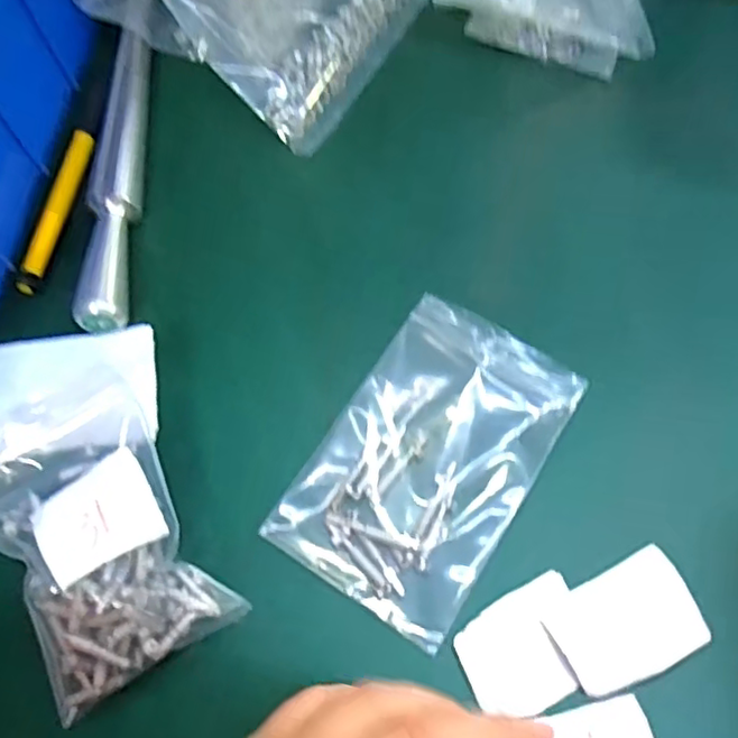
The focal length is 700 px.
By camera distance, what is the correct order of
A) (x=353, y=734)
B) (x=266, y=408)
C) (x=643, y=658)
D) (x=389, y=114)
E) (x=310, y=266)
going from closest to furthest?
(x=353, y=734) → (x=643, y=658) → (x=266, y=408) → (x=310, y=266) → (x=389, y=114)

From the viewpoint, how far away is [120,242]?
0.321m

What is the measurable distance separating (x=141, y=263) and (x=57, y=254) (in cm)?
4.1

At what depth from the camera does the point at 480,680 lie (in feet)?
0.819

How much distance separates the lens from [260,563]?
0.875ft

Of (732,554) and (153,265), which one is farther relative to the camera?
(153,265)

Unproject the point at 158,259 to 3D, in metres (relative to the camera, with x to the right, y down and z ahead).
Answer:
(-0.100, -0.052, 0.332)

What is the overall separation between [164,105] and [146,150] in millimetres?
32

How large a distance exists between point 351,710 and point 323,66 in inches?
11.84

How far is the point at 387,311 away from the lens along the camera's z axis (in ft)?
1.028

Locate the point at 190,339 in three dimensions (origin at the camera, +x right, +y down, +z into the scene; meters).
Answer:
(-0.080, -0.013, 0.313)

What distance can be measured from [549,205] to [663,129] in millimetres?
73

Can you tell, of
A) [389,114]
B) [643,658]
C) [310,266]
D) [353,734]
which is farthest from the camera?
[389,114]

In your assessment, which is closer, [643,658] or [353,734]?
[353,734]

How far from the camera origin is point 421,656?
9.95 inches

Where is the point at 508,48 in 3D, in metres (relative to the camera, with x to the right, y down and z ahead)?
(0.074, -0.169, 0.369)

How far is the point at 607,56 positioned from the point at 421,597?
290 millimetres

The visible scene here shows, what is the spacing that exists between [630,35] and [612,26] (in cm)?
1.1

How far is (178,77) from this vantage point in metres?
0.375

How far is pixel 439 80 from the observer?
1.198ft

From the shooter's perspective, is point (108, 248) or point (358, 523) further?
point (108, 248)

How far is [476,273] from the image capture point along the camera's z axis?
323mm

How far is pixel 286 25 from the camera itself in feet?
1.185
